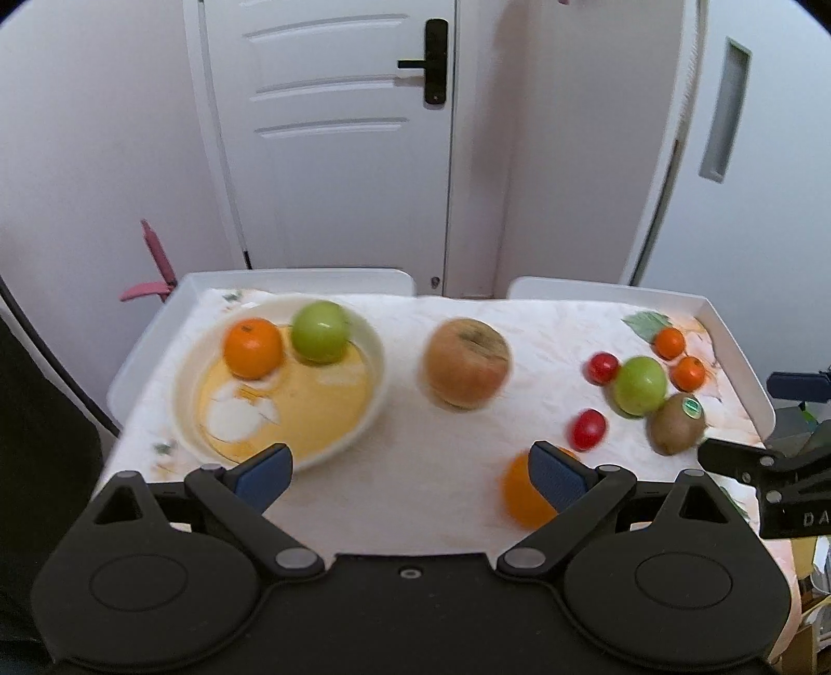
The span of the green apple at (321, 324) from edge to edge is 2.0 inches.
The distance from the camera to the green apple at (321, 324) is 12.7 inches.
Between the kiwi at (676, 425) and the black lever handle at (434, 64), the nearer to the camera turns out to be the kiwi.
